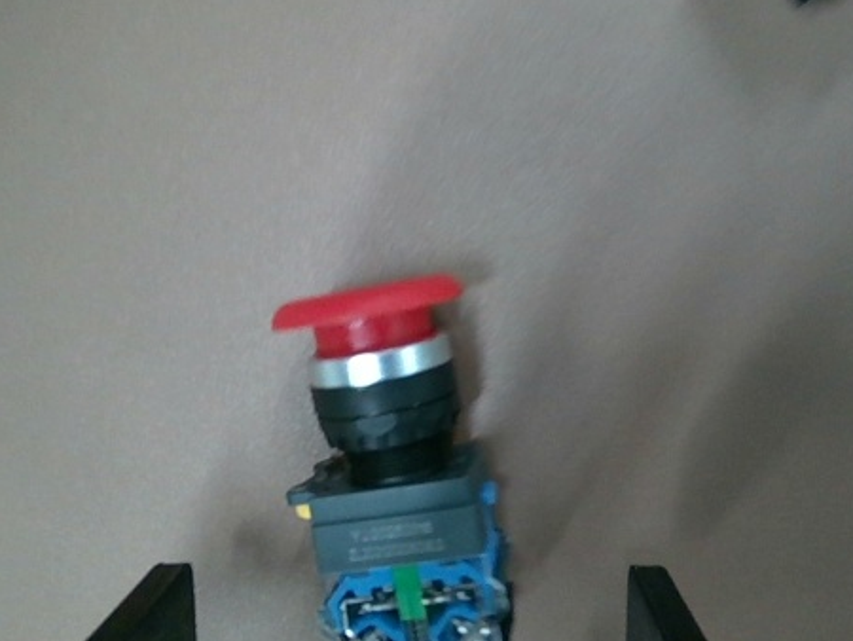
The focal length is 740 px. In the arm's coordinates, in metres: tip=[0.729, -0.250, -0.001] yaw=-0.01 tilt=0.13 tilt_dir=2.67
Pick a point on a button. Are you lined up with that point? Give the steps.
Button: at (387, 469)
Spot straight below the gripper: (412, 582)
Gap right in the image ≈ -0.001 m
Gap up in the image ≈ 0.031 m
Image right, in the arm's axes = (cos(yaw), sin(yaw)) = (cos(-0.01), sin(-0.01)) = (1.000, -0.010)
Image up, in the arm's axes = (-sin(yaw), cos(yaw)) = (0.010, 1.000)
Move = gap right × image right + gap up × image up = -0.001 × (1.000, -0.010) + 0.031 × (0.010, 1.000) = (-0.001, 0.031) m
Target = tip + move = (0.729, -0.250) + (-0.001, 0.031) = (0.728, -0.219) m
Length of the move = √((-0.001)² + 0.031²) = 0.031 m
Lined up (within 0.02 m)? 0.031 ≥ 0.02, so no
